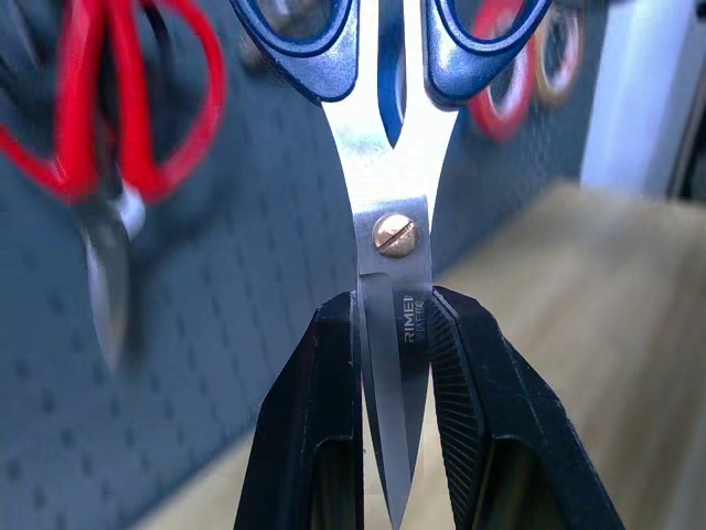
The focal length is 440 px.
- the spot at pixel (673, 393) camera distance: 11.4in.
- d(the spot at pixel (17, 89), the spot at pixel (560, 177)): 24.3in.
- the spot at pixel (560, 177) vs the spot at pixel (119, 326) nearer camera: The spot at pixel (119, 326).
- range to the spot at pixel (213, 216): 9.7in.
- distance from camera to the spot at pixel (17, 89): 6.3in.
- distance from camera to the spot at pixel (611, 265): 16.7in.
